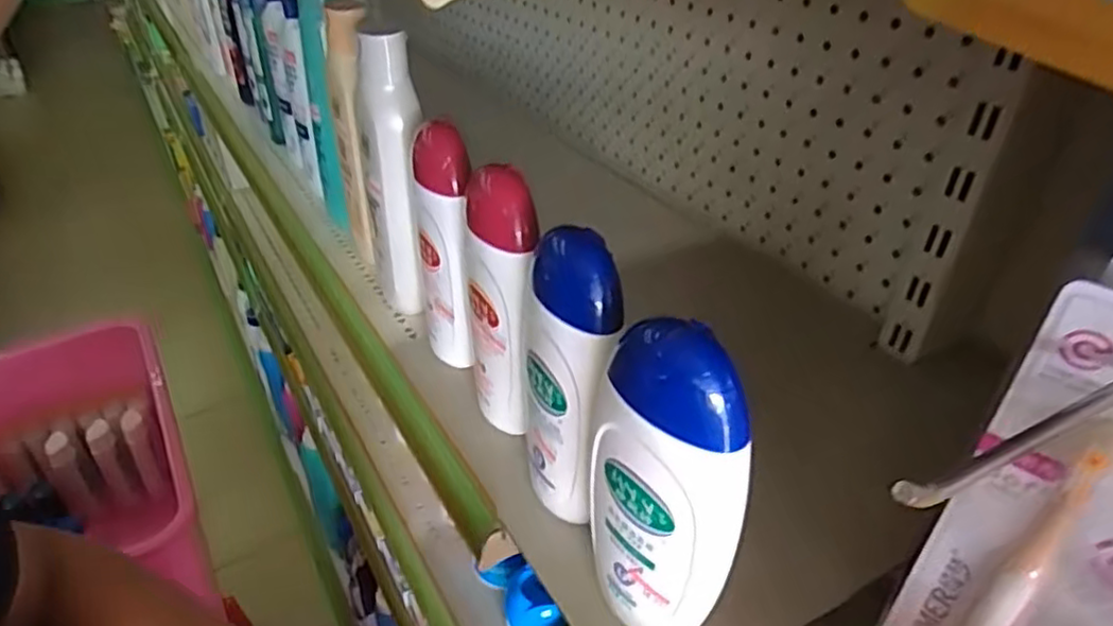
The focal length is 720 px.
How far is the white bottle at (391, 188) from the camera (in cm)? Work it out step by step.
Edges: (391, 28), (391, 307)
Actual size ≈ 21.1 cm
Apparent size = 307 − 28 = 279 px
Distance from the camera = focal length × actual size ÷ apparent size = 720 × 21.1 ÷ 279 = 54.5 cm
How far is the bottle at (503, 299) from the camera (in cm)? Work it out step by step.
Edges: (504, 163), (503, 432)
Actual size ≈ 15.8 cm
Apparent size = √((504 − 503)² + (432 − 163)²) = 269 px
Distance from the camera = focal length × actual size ÷ apparent size = 720 × 15.8 ÷ 269 = 42.3 cm
